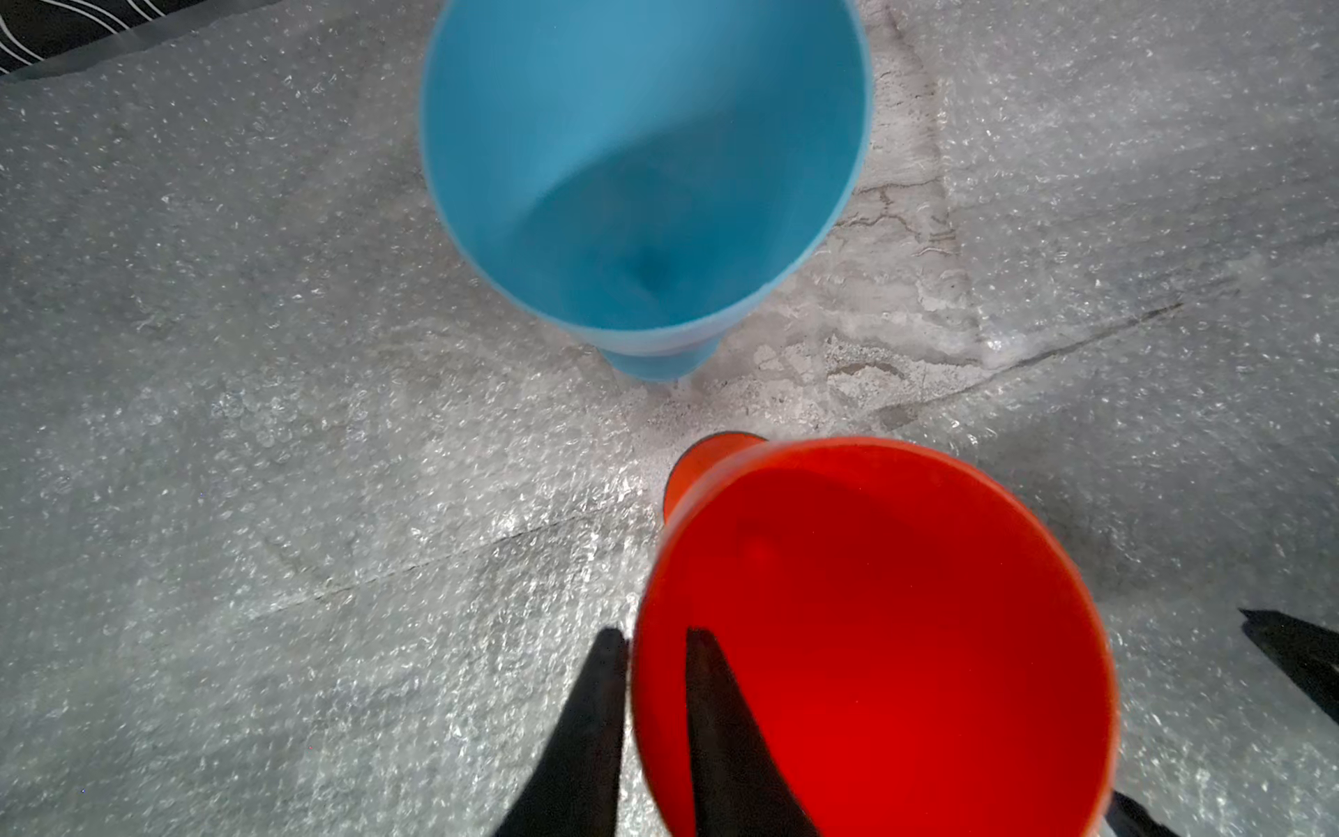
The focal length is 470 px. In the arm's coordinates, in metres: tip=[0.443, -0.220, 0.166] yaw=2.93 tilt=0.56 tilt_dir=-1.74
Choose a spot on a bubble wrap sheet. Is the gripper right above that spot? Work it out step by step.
Bubble wrap sheet: pixel (332, 480)
Spot straight below the gripper: (662, 666)
Gap right in the picture ~ -0.181 m
Gap up in the picture ~ 0.025 m
Picture right, in the arm's axes = (cos(yaw), sin(yaw)) = (cos(2.93), sin(2.93)) = (-0.978, 0.210)
Picture up, in the arm's axes = (-sin(yaw), cos(yaw)) = (-0.210, -0.978)
Move = gap right * picture right + gap up * picture up = -0.181 * (-0.978, 0.210) + 0.025 * (-0.210, -0.978) = (0.172, -0.062) m
Target = tip + move = (0.443, -0.220) + (0.172, -0.062) = (0.615, -0.282) m
Length of the move = sqrt(0.172**2 + (-0.062)**2) = 0.183 m
Lined up (within 0.02 m)? 0.183 >= 0.02, so no
